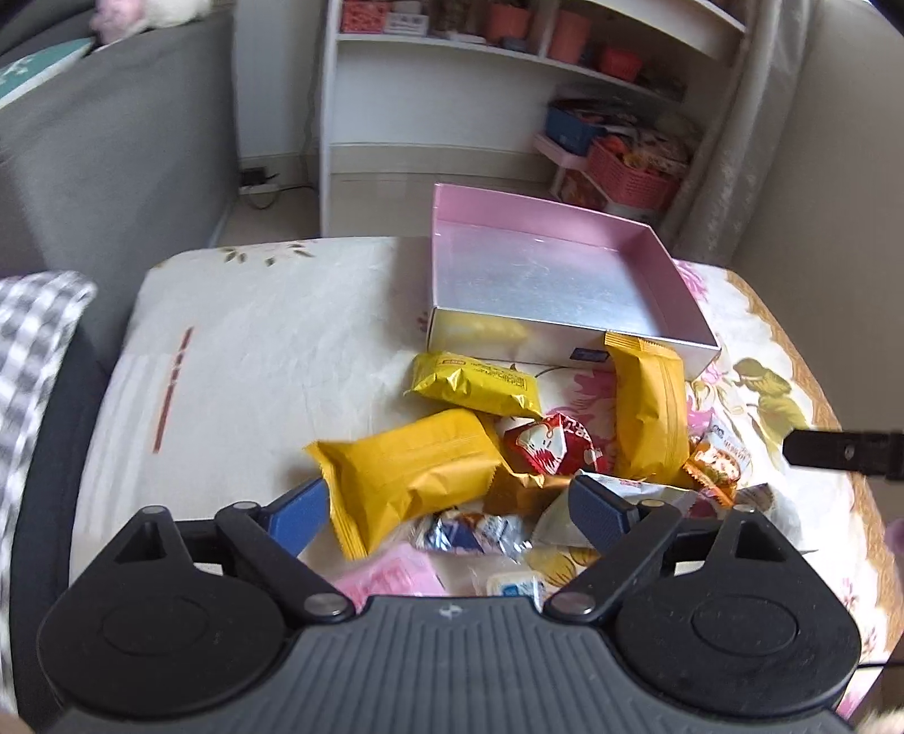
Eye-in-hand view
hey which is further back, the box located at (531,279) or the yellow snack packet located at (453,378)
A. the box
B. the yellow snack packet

A

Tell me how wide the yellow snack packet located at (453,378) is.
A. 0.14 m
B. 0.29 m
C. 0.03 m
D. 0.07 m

C

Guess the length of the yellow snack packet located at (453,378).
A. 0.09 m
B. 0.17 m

A

